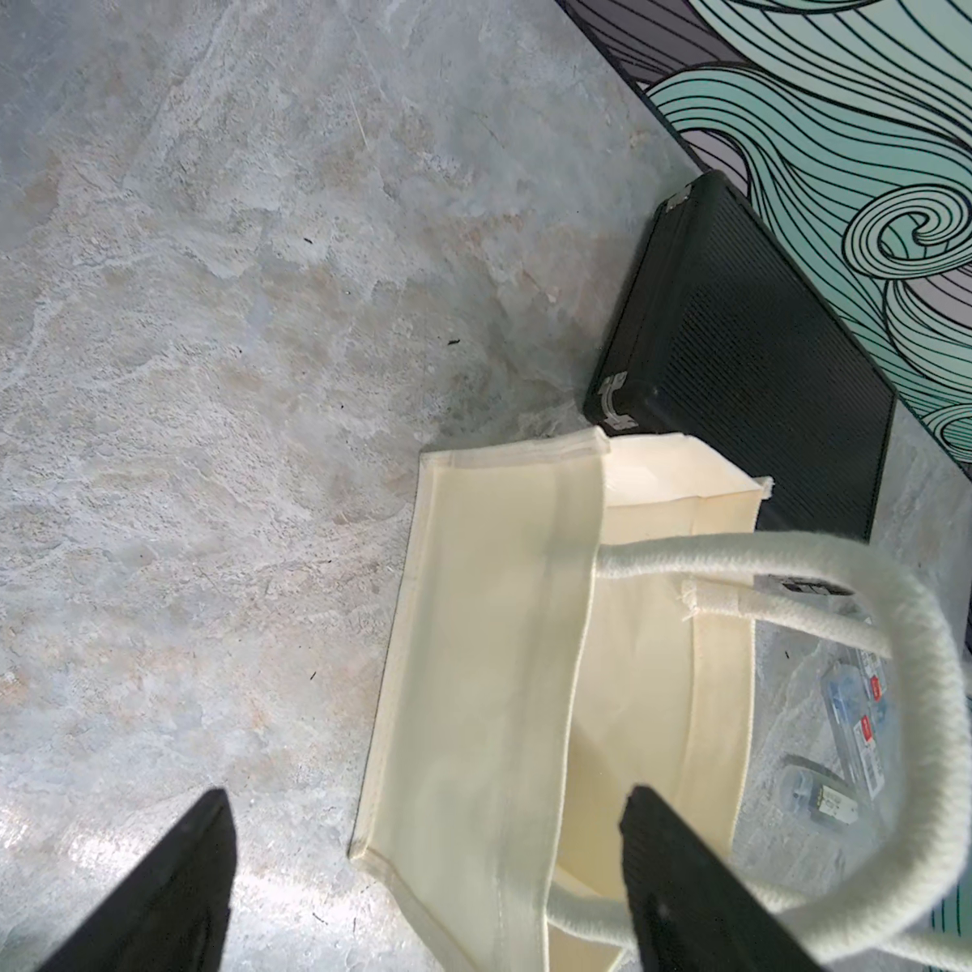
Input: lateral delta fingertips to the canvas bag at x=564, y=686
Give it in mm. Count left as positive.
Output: -55
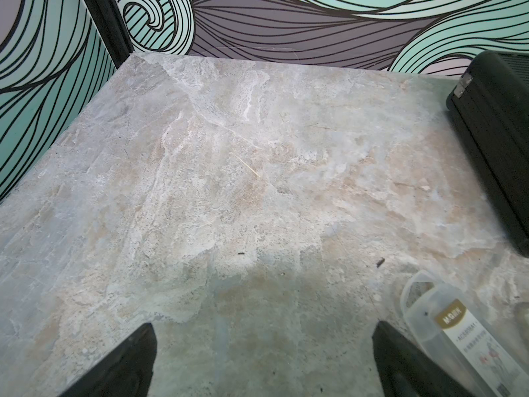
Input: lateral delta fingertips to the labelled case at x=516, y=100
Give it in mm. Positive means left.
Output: -235
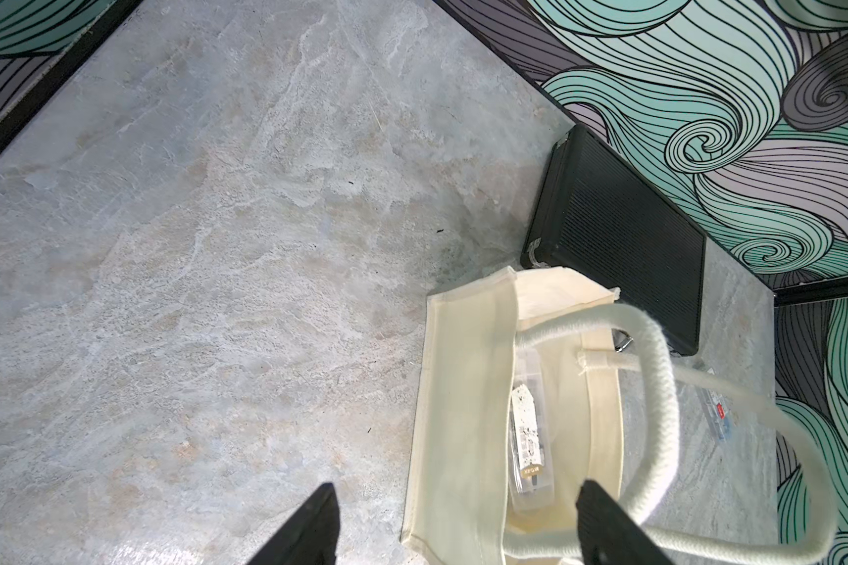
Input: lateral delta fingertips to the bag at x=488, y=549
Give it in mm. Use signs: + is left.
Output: -20
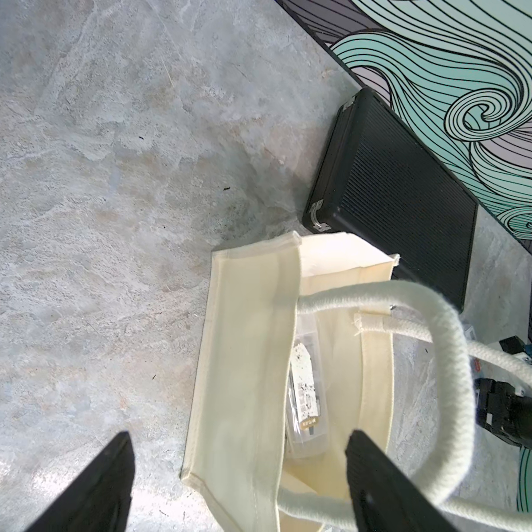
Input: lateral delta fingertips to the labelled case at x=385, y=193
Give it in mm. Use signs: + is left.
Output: -209
